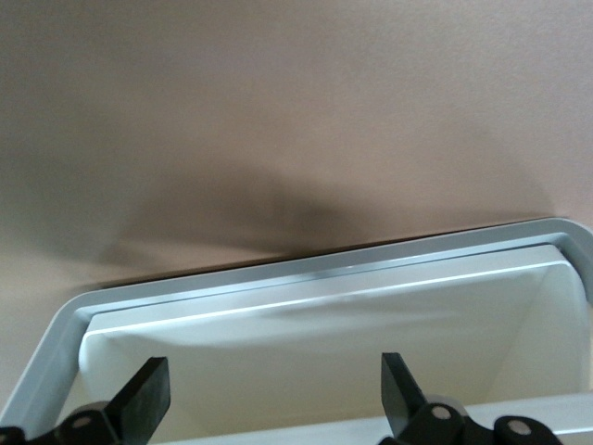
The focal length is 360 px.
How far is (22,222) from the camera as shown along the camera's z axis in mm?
170

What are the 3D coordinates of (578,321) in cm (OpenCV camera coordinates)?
(13.2, 4.5, 16.8)

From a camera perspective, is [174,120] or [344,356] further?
[344,356]

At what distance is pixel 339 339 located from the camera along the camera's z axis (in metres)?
0.201

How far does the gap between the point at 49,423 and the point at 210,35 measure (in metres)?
0.182

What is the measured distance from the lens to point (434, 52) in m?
0.123

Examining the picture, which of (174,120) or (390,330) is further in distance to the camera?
(390,330)

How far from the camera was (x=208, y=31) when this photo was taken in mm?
116

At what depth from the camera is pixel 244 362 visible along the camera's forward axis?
21.2 centimetres

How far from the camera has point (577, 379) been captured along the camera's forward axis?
0.584 ft

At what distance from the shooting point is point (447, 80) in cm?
13.0

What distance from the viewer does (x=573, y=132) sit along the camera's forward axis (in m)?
0.147

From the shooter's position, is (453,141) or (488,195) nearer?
(453,141)

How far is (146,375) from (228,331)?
2.49 inches

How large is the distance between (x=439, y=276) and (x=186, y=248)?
12.8cm

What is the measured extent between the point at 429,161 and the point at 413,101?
3.0cm

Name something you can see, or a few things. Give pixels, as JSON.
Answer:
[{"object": "shallow white plastic tray drawer", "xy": [324, 372]}]

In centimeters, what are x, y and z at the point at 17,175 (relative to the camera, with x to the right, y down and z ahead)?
(-12.0, -2.2, 15.1)
